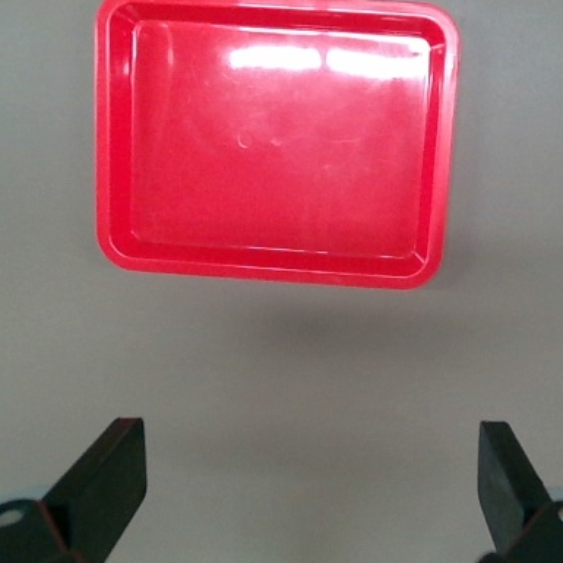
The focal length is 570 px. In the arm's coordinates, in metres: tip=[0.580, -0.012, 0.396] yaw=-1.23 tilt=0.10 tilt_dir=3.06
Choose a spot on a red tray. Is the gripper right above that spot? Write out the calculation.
Red tray: at (275, 127)
Where the gripper would land: (355, 209)
Offset right in the picture ≈ -0.077 m
Offset up in the picture ≈ 0.080 m
Picture right, in the arm's axes = (cos(yaw), sin(yaw)) = (cos(-1.23), sin(-1.23)) = (0.334, -0.942)
Picture up, in the arm's axes = (-sin(yaw), cos(yaw)) = (0.942, 0.334)
Move = offset right × picture right + offset up × picture up = -0.077 × (0.334, -0.942) + 0.080 × (0.942, 0.334) = (0.050, 0.099) m
Goal = tip + move = (0.580, -0.012) + (0.050, 0.099) = (0.630, 0.087) m
Distance to move = √(0.050² + 0.099²) = 0.111 m
Lined up (within 0.02 m)? 0.111 ≥ 0.02, so no
